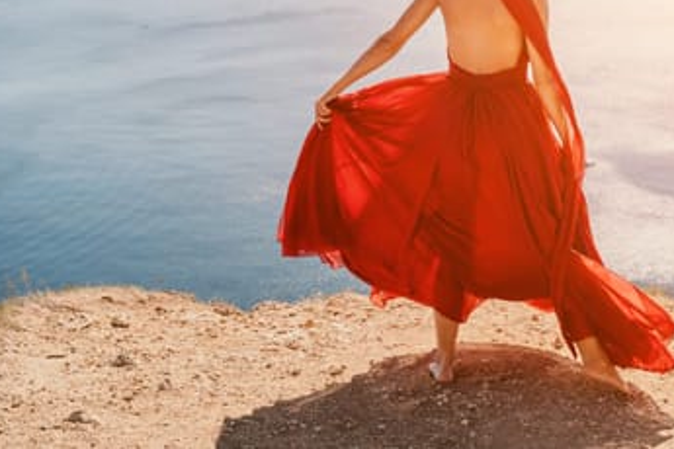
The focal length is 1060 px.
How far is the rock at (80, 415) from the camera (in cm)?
615.2
